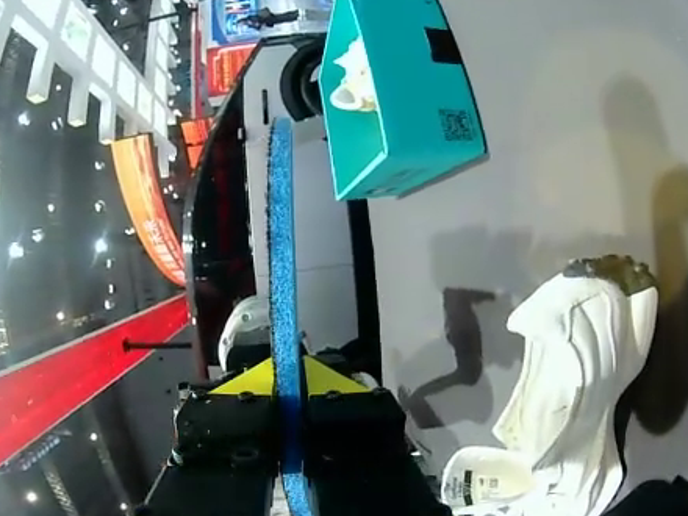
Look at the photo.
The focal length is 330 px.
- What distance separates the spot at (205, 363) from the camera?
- approximately 2.618 metres
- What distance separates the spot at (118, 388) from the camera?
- approximately 5.184 metres
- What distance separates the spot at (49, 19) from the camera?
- approximately 2.828 metres
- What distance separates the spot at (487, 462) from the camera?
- approximately 0.217 metres
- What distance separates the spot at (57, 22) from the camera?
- approximately 3.043 metres
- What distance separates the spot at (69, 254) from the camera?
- approximately 4.401 metres
